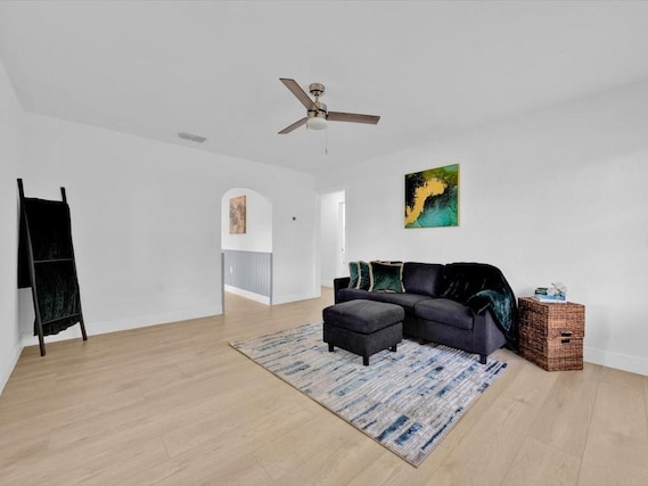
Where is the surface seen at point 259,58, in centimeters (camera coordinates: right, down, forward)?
(-48, -139, 224)

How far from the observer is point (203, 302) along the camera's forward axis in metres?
4.62

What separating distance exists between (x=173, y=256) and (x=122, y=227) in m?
0.72

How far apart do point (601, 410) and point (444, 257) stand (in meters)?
2.19

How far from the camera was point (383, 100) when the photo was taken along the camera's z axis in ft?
9.24

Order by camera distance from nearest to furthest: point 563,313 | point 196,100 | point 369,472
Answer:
point 369,472, point 563,313, point 196,100

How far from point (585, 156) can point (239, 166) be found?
456 centimetres

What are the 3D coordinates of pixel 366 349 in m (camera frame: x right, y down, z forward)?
(0.39, 0.96, 2.61)

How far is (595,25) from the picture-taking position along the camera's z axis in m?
1.79

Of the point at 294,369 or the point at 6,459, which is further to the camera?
the point at 294,369

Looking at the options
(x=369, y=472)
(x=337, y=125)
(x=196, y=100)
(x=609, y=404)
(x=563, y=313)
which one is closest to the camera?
(x=369, y=472)

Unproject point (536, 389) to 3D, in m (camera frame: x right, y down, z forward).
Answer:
(1.65, 1.14, 2.17)

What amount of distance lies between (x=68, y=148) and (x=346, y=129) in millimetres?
3273

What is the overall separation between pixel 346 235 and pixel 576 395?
12.3ft

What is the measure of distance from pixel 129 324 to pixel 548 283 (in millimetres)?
5021

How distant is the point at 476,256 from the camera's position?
3520 mm

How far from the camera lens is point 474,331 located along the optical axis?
269 centimetres

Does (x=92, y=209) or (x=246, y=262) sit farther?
(x=246, y=262)

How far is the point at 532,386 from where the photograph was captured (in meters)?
2.23

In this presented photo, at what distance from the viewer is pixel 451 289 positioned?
3473 mm

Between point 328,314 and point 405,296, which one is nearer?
point 328,314

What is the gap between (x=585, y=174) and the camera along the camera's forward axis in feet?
8.84

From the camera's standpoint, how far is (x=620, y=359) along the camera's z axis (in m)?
2.49
